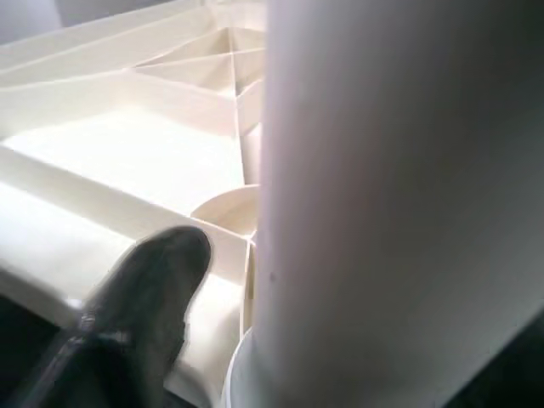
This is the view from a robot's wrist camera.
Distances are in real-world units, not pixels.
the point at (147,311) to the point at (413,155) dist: 2.0 inches
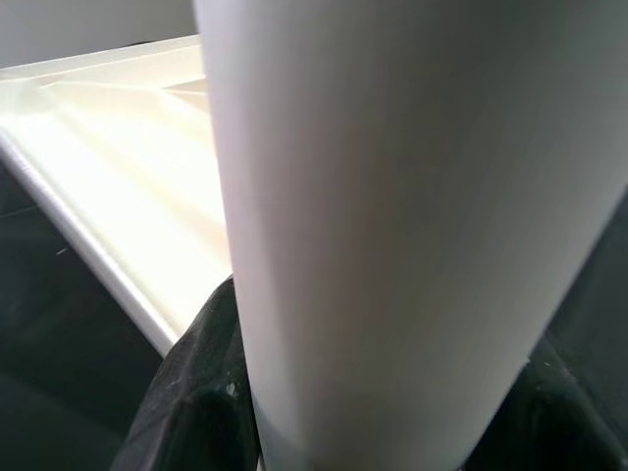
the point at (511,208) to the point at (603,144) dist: 0.5 inches
